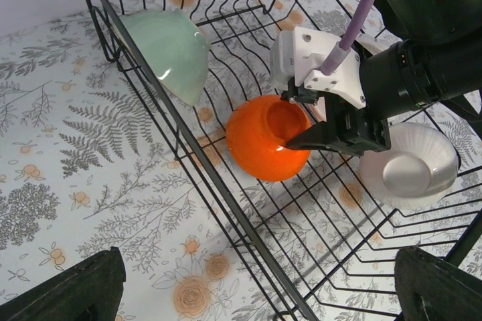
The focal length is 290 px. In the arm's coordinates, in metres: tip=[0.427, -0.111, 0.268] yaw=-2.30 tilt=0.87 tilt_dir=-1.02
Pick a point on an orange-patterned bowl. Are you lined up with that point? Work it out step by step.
Orange-patterned bowl: at (268, 120)
Spot straight below the gripper: (184, 274)
Offset right in the picture ~ 0.073 m
Offset up in the picture ~ 0.162 m
Picture right, in the arm's axes = (cos(yaw), sin(yaw)) = (cos(-2.30), sin(-2.30)) = (-0.666, -0.746)
Picture up, in the arm's axes = (-sin(yaw), cos(yaw)) = (0.746, -0.666)
Move = offset right * picture right + offset up * picture up = 0.073 * (-0.666, -0.746) + 0.162 * (0.746, -0.666) = (0.072, -0.162) m
Goal = tip + move = (0.427, -0.111) + (0.072, -0.162) = (0.499, -0.273) m
Distance to move = sqrt(0.072**2 + (-0.162)**2) = 0.177 m
Lined up (within 0.02 m)? 0.177 >= 0.02, so no
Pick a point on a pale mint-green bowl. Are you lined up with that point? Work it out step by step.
Pale mint-green bowl: at (173, 45)
Spot straight below the gripper: (184, 274)
Offset right in the picture ~ -0.039 m
Offset up in the picture ~ 0.213 m
Picture right, in the arm's axes = (cos(yaw), sin(yaw)) = (cos(-2.30), sin(-2.30)) = (-0.666, -0.746)
Picture up, in the arm's axes = (-sin(yaw), cos(yaw)) = (0.746, -0.666)
Move = offset right * picture right + offset up * picture up = -0.039 * (-0.666, -0.746) + 0.213 * (0.746, -0.666) = (0.185, -0.113) m
Goal = tip + move = (0.427, -0.111) + (0.185, -0.113) = (0.612, -0.224) m
Distance to move = sqrt(0.185**2 + (-0.113)**2) = 0.217 m
Lined up (within 0.02 m)? 0.217 >= 0.02, so no
